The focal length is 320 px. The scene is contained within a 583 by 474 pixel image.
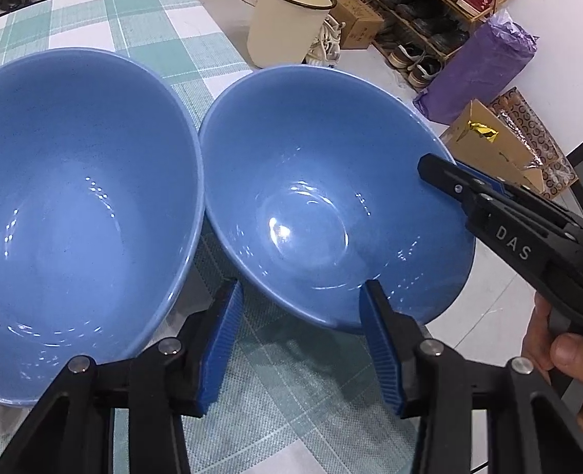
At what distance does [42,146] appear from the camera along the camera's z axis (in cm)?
16.3

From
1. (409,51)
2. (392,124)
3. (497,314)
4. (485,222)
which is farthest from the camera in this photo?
(409,51)

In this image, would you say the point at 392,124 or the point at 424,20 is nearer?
the point at 392,124

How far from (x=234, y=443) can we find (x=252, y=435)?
1.5 cm

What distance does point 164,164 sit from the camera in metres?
0.170

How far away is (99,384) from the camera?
0.071 metres

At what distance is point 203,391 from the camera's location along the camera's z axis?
0.076 metres

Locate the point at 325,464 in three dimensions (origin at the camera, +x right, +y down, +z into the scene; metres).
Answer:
(0.025, 0.179, 0.197)

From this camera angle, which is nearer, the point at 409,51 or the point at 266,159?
the point at 266,159

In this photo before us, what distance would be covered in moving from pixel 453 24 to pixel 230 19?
122.0 cm

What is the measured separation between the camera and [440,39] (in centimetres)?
125.8

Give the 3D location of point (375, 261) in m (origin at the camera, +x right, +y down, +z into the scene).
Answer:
(0.062, 0.019, 0.226)

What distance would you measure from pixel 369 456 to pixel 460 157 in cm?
103.5

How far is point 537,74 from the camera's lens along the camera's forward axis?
3.595ft

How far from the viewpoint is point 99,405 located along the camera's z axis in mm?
68

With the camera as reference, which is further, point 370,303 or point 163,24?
point 163,24

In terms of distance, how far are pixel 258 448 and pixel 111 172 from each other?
8.68 inches

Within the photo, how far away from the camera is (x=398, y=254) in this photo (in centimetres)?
21.8

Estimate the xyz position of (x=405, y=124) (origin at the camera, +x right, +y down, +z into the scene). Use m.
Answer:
(0.084, -0.082, 0.211)

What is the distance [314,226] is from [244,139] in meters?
0.084

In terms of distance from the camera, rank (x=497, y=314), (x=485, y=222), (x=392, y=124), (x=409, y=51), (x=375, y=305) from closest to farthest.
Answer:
1. (x=375, y=305)
2. (x=485, y=222)
3. (x=392, y=124)
4. (x=497, y=314)
5. (x=409, y=51)

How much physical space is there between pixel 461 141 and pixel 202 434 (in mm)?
1096

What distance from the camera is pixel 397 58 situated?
1504 mm
